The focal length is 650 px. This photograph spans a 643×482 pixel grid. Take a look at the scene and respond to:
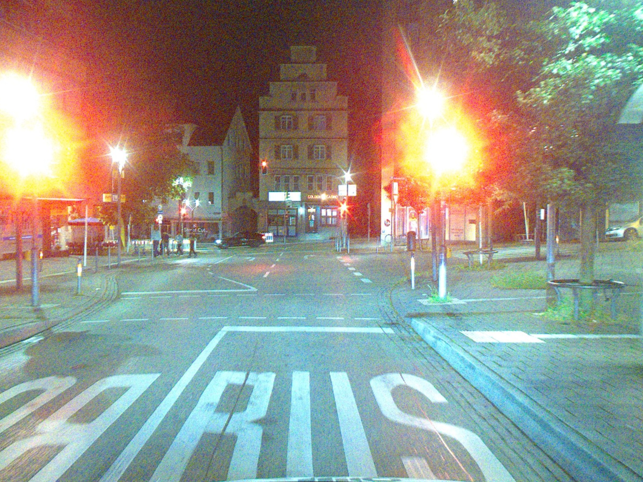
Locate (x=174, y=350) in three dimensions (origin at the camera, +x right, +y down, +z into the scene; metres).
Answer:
(-1.93, 1.36, 8.48)

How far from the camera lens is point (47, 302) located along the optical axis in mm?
14336

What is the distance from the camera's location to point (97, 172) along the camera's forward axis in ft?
134

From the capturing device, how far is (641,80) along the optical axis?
8815 mm

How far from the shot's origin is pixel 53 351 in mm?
8646

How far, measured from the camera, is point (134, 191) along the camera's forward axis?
39691 millimetres

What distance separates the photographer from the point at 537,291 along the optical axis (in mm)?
14785

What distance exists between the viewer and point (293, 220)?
250ft

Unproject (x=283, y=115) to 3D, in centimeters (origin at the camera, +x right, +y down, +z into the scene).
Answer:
(-402, -1272, 6882)

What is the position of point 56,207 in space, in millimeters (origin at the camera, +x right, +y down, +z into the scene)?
(-14312, -1707, 34821)

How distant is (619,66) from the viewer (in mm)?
9047

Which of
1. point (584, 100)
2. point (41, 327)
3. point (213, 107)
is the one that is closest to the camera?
point (584, 100)

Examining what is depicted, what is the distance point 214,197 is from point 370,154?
20830 millimetres

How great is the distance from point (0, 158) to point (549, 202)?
2654cm

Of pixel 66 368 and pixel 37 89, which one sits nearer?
pixel 66 368

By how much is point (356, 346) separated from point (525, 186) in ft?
12.0

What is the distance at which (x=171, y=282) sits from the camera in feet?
67.6

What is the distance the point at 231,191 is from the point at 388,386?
2574 inches

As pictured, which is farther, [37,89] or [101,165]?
[101,165]

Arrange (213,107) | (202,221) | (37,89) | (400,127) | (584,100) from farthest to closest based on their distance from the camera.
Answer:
(213,107)
(202,221)
(400,127)
(37,89)
(584,100)

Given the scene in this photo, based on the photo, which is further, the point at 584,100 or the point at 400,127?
the point at 400,127

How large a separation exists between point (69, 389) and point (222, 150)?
205ft

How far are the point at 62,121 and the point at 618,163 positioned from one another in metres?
30.8
